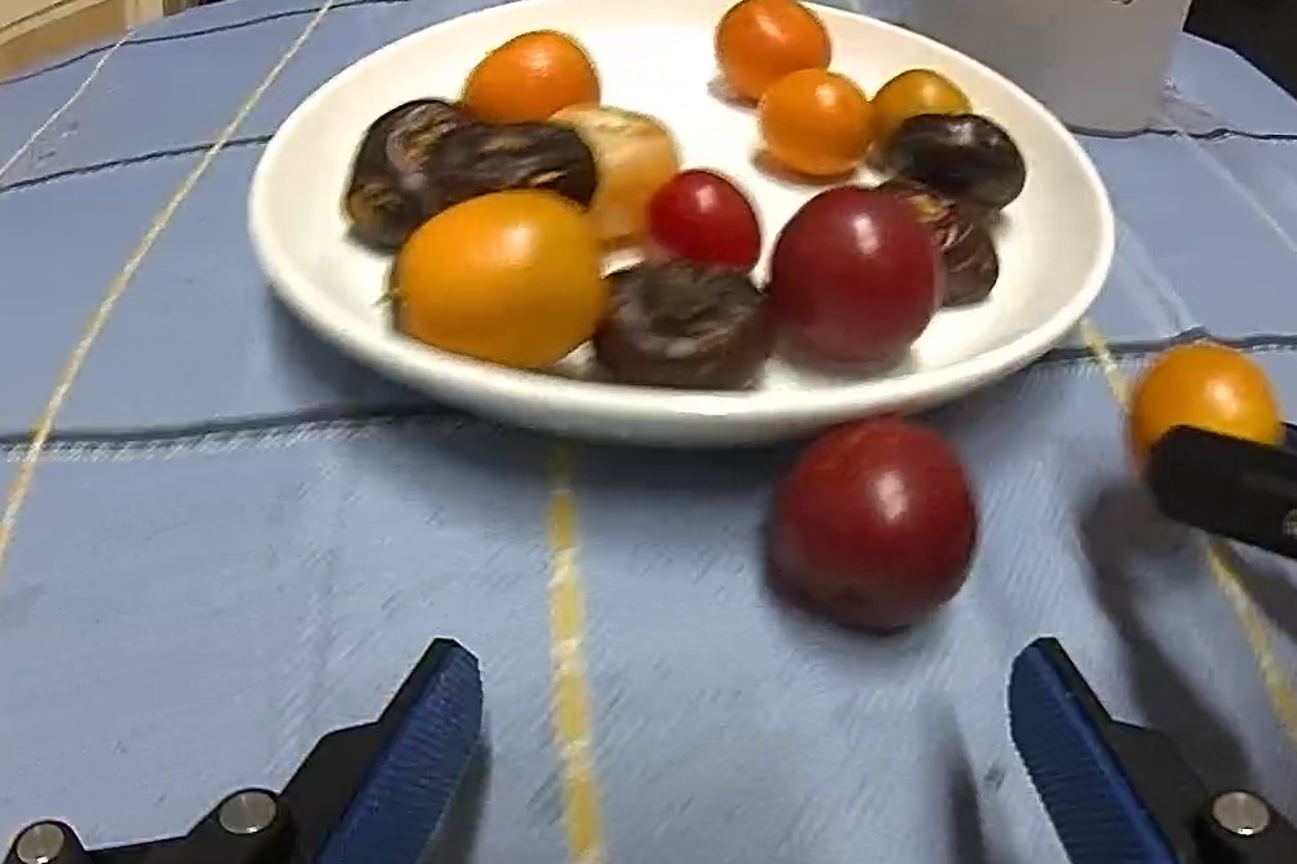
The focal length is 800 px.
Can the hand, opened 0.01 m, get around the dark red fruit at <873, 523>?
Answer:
Nope.
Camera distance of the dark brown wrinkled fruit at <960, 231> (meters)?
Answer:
0.204
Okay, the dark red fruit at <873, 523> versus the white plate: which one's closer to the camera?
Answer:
dark red fruit
